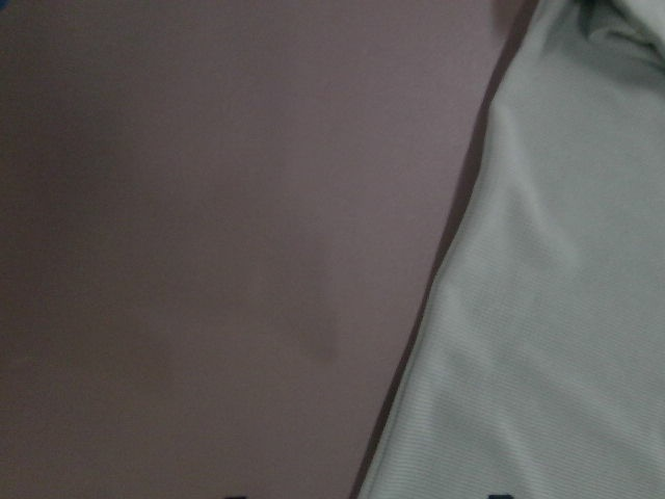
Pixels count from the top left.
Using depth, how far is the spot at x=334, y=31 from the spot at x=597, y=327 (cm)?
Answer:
18.9cm
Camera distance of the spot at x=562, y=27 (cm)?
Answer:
24.3cm
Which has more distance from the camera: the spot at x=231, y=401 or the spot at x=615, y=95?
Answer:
the spot at x=615, y=95
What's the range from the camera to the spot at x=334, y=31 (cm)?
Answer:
22.2cm
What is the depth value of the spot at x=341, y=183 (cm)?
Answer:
21.9cm
